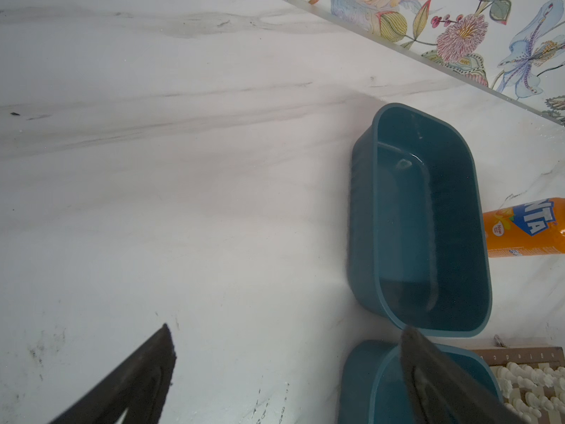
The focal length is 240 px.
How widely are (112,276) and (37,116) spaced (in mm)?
155

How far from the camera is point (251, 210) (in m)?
0.267

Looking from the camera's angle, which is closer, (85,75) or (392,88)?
(85,75)

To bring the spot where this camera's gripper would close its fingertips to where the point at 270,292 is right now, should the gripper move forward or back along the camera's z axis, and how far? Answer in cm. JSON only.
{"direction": "forward", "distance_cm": 15.9}

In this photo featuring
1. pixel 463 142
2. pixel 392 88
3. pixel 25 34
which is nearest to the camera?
pixel 25 34

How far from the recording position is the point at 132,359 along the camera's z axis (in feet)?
0.257

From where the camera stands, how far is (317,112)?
32.8 centimetres

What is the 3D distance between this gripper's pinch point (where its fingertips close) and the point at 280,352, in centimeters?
17.1

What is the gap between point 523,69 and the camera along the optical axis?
1.634 ft

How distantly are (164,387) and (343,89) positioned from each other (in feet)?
1.241

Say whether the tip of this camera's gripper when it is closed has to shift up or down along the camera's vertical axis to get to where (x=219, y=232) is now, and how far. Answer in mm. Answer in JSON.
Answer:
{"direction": "up", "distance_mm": 29}

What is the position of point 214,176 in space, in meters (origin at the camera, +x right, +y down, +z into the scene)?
(-0.074, -0.037, 0.262)

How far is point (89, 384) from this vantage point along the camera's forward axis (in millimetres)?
195

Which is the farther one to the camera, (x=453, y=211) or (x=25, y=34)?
(x=453, y=211)

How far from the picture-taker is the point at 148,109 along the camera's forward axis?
0.255 m

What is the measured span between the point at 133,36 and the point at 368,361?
0.401 m

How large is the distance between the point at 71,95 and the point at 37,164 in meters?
0.071

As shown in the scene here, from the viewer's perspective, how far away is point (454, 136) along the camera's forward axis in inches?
12.58

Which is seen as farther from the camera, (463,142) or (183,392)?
(463,142)

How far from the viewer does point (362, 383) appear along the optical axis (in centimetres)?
21.4

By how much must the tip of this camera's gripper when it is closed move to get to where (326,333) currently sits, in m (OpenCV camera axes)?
(0.047, 0.076, 0.169)

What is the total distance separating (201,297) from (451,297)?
304 millimetres

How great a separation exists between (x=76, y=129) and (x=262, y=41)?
0.243 m

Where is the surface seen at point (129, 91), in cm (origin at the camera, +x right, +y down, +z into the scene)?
(-16.2, -11.9, 25.2)

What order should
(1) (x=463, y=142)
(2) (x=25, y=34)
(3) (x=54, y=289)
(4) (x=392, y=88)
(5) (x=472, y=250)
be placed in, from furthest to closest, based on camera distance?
1. (4) (x=392, y=88)
2. (1) (x=463, y=142)
3. (5) (x=472, y=250)
4. (2) (x=25, y=34)
5. (3) (x=54, y=289)

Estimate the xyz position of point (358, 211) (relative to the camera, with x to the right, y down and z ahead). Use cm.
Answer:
(9.0, -0.1, 27.7)

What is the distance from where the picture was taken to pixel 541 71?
19.67 inches
